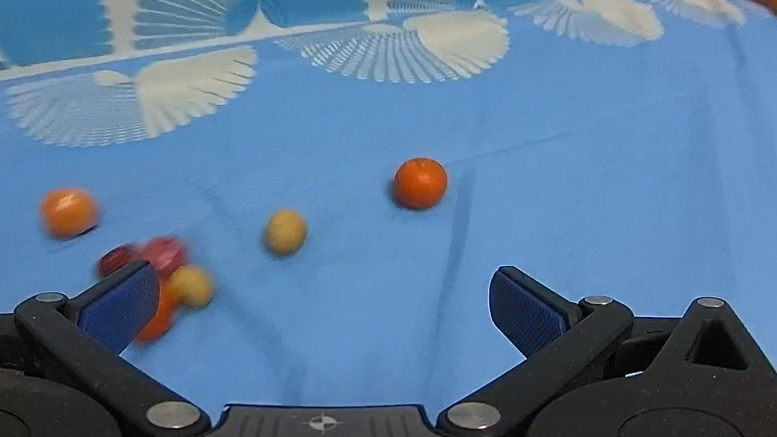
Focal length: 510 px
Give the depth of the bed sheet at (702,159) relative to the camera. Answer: The camera sees the bed sheet at (702,159) at a depth of 37.4 cm.
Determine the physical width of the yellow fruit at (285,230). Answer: Measured across, the yellow fruit at (285,230) comes to 2.6 cm.
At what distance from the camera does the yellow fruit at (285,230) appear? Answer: The yellow fruit at (285,230) is at a depth of 31.0 cm.
